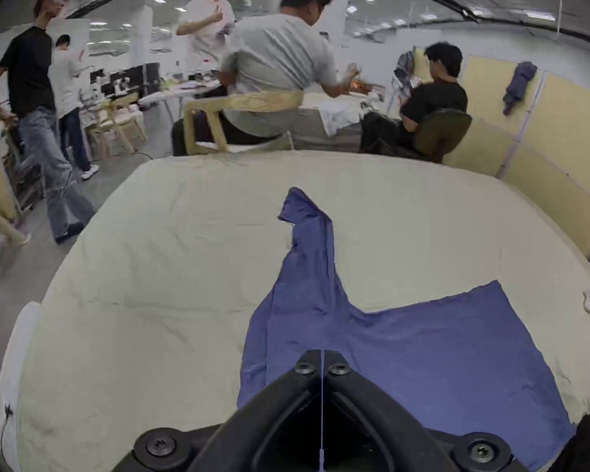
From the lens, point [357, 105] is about 1.92 metres away.
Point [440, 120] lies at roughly 1.12 metres from the camera.
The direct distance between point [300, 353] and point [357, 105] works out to 2.20 metres.
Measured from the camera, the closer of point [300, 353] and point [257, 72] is point [300, 353].
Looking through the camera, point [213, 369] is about 0.29 metres away.
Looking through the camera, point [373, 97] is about 1.84 metres away.
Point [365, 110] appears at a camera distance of 1.74 metres.
